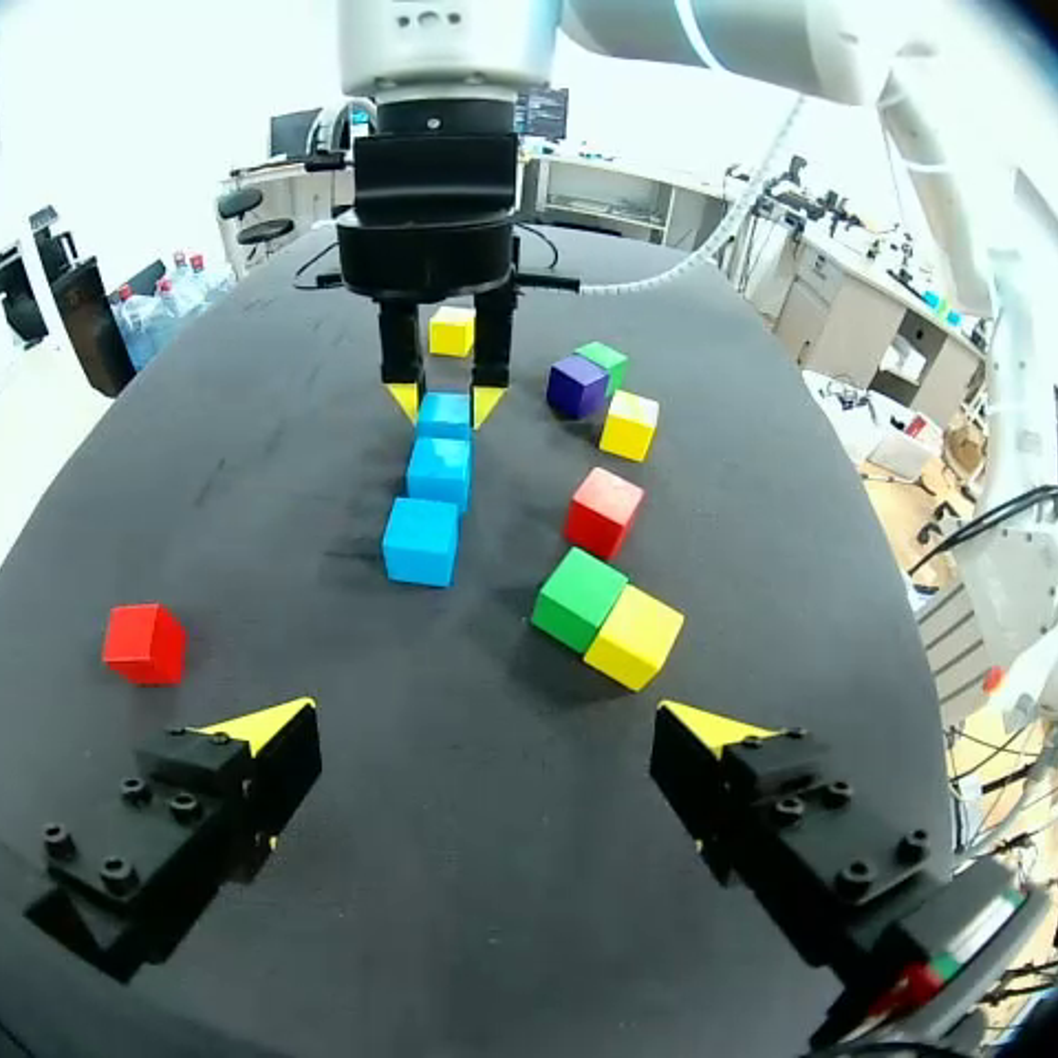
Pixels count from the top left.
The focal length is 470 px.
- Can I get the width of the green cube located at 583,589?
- Roughly 2.9 centimetres.
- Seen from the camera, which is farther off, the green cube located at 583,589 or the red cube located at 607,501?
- The red cube.
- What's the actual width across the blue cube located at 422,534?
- Roughly 3.2 centimetres.
